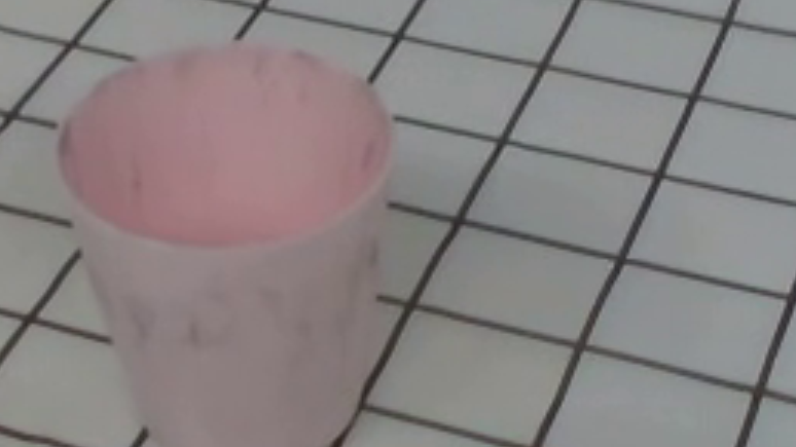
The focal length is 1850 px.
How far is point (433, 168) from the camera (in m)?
0.564
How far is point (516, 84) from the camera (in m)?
0.589
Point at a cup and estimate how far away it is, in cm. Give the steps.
Location: (226, 269)
Edge pixels: (94, 288), (382, 230)
Size in pixels = sqrt((382 - 94)**2 + (288 - 230)**2) = 294 px
Real size ~ 7.0 cm
Distance from the camera = focal length * real size / size in pixels = 1850 * 7.0 / 294 = 44.0 cm
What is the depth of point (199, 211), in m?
0.475
